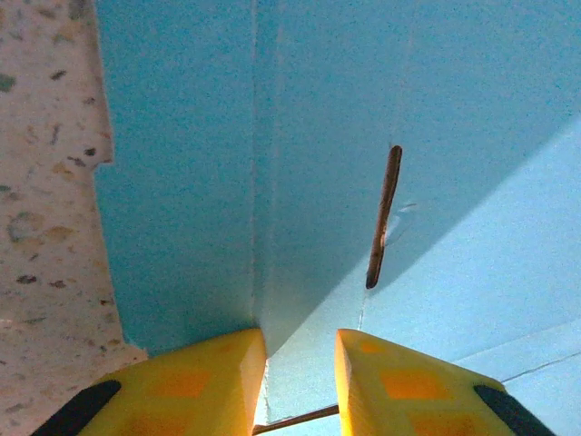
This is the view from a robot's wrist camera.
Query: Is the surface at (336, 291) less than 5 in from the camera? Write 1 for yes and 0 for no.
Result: 1
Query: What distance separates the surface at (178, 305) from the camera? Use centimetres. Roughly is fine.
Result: 8
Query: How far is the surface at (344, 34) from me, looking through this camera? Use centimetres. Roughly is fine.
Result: 6
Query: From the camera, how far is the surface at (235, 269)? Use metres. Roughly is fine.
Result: 0.08
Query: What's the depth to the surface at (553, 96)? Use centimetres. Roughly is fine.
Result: 9
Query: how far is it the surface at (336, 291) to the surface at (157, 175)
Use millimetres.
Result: 54
